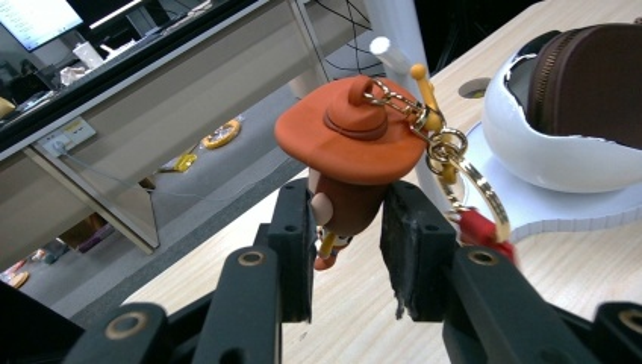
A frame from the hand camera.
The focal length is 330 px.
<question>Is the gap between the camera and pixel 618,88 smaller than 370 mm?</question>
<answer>Yes.</answer>
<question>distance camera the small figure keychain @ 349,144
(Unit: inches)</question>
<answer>Approximately 3.3 in.</answer>
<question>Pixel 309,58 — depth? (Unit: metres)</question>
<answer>Approximately 1.722 m.</answer>
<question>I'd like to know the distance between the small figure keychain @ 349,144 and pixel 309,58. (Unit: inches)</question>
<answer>Approximately 69.3 in.</answer>
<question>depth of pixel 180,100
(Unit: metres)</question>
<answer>Approximately 1.508 m.</answer>
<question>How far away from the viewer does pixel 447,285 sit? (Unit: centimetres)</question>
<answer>Approximately 7.4 cm.</answer>
